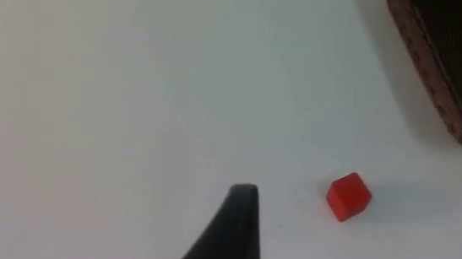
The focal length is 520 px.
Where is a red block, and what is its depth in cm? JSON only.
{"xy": [348, 196], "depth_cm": 46.5}
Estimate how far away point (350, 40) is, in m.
0.62
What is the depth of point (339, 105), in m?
0.56
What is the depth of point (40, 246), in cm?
43.2
